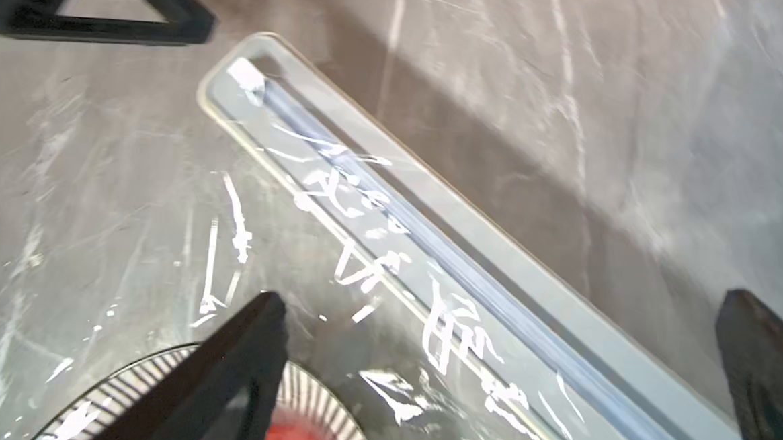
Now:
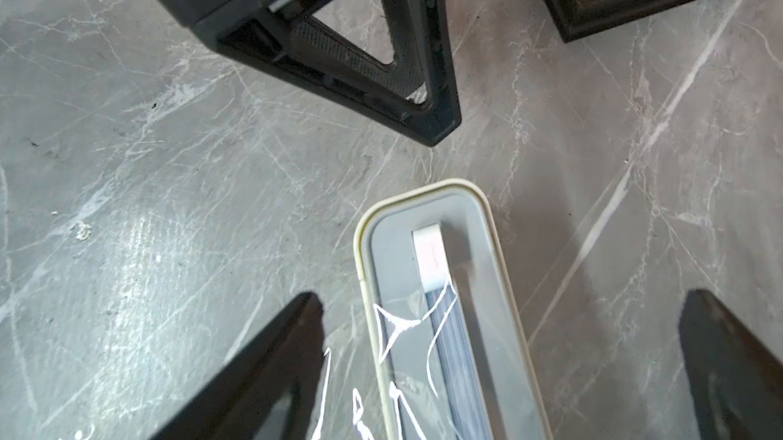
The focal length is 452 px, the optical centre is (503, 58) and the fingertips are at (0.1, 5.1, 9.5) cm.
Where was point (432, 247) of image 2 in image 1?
[246, 71]
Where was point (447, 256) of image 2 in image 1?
[261, 71]
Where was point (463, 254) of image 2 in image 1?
[274, 68]
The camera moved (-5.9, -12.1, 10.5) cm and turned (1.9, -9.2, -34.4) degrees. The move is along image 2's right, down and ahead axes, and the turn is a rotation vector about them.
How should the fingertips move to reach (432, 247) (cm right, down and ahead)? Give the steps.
In image 1: (246, 71)
Lens distortion: small
Corrected for the turn = (246, 71) rotated by (-1.9, 9.2, 34.4) degrees = (361, -33)
Parallax in y = -33 - 247 = -280 px
Pixels from centre = -33 - 58 = -91 px
Depth = (focal length · move down - pixels from centre · move ahead) / parallax = (452 · (-12.1) - (-91) · 10.5) / (-280) = (-5469.2 - (-955.5)) / (-280) = -4513.7 / (-280) = 16.1 cm
Right of the camera ≈ -2.5 cm
Down from the camera ≈ 6.3 cm
From the fingertips = (right, down, depth) - fingertips = (-2.5, 6.3, 16.1) - (0.1, 5.1, 9.5) = (-2.6, 1.2, 6.6) cm
Would closing now pinch that exact spot? no
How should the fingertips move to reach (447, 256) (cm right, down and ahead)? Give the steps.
In image 1: (261, 71)
Lens distortion: small
Corrected for the turn = (261, 71) rotated by (-1.9, 9.2, 34.4) degrees = (372, -26)
Parallax in y = -26 - 256 = -282 px
Pixels from centre = -26 - 58 = -84 px
Depth = (focal length · move down - pixels from centre · move ahead) / parallax = (452 · (-12.1) - (-84) · 10.5) / (-282) = (-5469.2 - (-882)) / (-282) = -4587.2 / (-282) = 16.3 cm
Right of the camera ≈ -2.0 cm
Down from the camera ≈ 6.7 cm
From the fingertips = (right, down, depth) - fingertips = (-2.0, 6.7, 16.3) - (0.1, 5.1, 9.5) = (-2.1, 1.6, 6.8) cm
Would closing now pinch that exact spot? no
